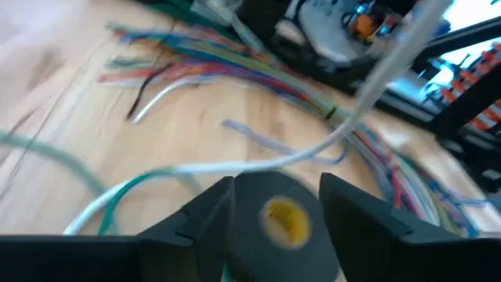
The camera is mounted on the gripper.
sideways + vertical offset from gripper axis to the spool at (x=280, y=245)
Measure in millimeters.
5 to the right, 40 down
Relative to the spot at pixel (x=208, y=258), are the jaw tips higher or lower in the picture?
higher
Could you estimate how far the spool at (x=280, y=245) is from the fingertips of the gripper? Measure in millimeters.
41
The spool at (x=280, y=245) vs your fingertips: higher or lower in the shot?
lower
